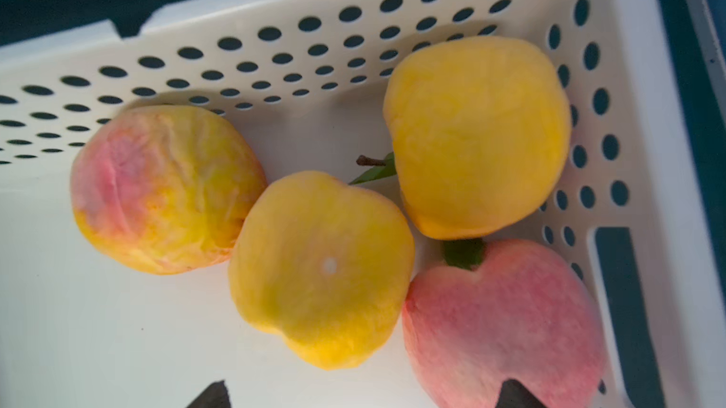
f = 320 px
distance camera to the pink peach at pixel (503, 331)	115 mm
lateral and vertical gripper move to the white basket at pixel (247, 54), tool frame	44 mm to the left, then 87 mm up
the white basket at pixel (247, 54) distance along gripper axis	76 mm
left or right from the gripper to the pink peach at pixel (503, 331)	right
